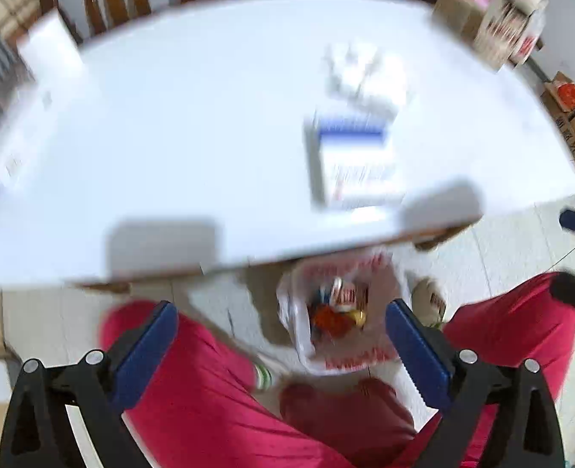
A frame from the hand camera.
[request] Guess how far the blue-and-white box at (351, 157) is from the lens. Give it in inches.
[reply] That's 7.3 inches.
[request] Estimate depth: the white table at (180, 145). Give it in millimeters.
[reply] Depth: 216 millimeters.
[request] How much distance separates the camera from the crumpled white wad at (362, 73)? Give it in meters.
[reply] Approximately 0.225 meters.
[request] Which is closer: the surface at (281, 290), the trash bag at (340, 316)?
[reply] I'd say the surface at (281, 290).
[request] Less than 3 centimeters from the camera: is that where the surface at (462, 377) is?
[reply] No.
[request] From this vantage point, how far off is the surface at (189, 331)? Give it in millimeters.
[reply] Approximately 287 millimeters.
